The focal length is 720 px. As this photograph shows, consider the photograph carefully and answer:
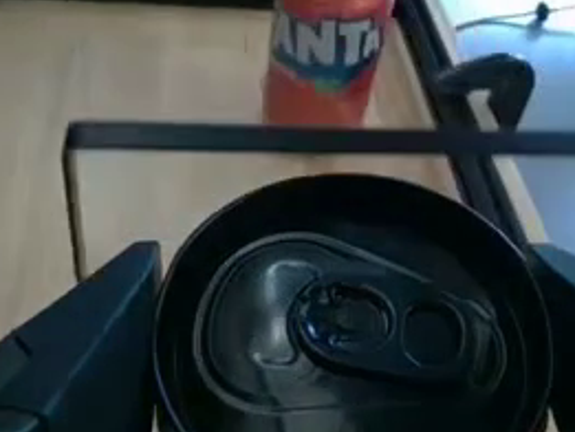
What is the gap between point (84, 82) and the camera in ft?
1.53

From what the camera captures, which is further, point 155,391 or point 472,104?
point 472,104

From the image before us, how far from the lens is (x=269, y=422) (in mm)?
94

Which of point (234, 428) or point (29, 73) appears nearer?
point (234, 428)

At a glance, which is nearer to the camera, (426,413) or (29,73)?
(426,413)

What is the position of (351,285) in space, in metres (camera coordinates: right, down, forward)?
(0.009, 0.010, 0.104)

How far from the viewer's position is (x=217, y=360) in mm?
99

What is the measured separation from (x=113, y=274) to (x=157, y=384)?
16 millimetres

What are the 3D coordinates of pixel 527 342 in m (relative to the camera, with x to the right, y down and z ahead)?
(0.033, 0.017, 0.100)

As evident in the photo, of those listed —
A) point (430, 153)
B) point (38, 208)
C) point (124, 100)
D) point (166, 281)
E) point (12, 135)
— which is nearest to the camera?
point (166, 281)

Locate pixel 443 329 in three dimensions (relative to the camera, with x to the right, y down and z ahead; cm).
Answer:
(2.2, 1.6, 10.1)

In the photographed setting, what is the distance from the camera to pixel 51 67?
470mm

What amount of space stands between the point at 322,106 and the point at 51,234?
0.545 ft

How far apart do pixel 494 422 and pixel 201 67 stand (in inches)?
16.81

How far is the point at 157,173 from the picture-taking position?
1.387 feet

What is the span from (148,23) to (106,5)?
0.124ft

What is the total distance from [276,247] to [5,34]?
0.44 metres

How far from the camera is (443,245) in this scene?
113 mm

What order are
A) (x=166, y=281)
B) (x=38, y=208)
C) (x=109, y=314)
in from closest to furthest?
(x=109, y=314), (x=166, y=281), (x=38, y=208)

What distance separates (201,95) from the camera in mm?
472

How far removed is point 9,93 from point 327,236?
39.0cm

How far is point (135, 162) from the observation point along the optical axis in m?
0.42

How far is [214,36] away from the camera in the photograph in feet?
1.69
